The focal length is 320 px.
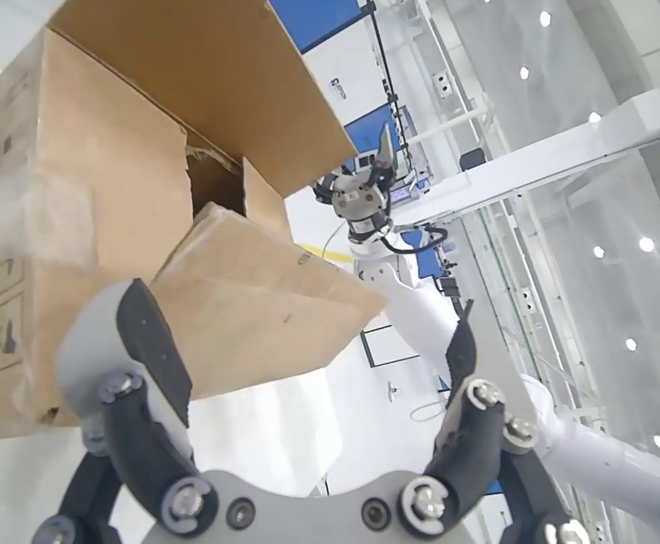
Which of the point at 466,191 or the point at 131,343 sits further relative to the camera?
the point at 466,191

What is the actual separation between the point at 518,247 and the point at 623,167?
2079mm

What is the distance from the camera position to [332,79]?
3069mm

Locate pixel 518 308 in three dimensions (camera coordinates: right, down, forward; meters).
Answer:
(3.489, 0.675, 6.127)

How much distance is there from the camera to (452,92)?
549.0 centimetres

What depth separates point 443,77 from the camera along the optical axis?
5410mm

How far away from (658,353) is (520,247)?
8.497 ft

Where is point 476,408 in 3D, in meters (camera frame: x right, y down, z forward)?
(0.035, 0.033, 0.077)

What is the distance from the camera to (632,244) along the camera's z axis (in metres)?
4.545

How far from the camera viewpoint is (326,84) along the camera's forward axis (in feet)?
10.190

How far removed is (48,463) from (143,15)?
1.108 ft

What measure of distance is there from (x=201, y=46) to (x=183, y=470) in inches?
10.23

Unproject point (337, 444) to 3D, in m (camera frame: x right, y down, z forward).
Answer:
(0.018, 0.401, 0.723)

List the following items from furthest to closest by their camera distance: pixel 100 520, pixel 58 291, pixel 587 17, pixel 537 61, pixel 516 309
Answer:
pixel 516 309, pixel 537 61, pixel 587 17, pixel 58 291, pixel 100 520

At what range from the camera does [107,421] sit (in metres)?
0.065

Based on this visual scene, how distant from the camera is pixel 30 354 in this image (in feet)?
0.399

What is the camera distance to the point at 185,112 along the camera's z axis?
0.863 feet

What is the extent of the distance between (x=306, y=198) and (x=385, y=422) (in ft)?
7.367

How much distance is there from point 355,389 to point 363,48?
292.7cm

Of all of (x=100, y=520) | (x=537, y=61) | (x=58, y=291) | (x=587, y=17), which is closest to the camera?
(x=100, y=520)

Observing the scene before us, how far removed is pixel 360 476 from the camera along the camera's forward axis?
2205mm

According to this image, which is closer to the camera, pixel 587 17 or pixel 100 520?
pixel 100 520

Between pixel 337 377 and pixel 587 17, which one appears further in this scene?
pixel 587 17
